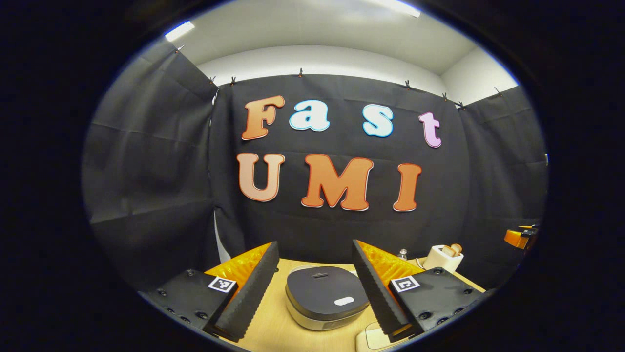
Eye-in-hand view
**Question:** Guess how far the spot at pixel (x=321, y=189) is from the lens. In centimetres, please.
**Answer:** 83.9 cm

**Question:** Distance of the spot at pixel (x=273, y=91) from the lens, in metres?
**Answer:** 0.900 m

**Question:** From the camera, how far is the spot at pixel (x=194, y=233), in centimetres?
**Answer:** 72.3 cm

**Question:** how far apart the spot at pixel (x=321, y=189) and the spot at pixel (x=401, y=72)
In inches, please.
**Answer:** 48.5 in

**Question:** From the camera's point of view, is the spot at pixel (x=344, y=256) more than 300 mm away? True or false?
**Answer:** true

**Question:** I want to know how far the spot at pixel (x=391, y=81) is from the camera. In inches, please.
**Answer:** 32.5 in

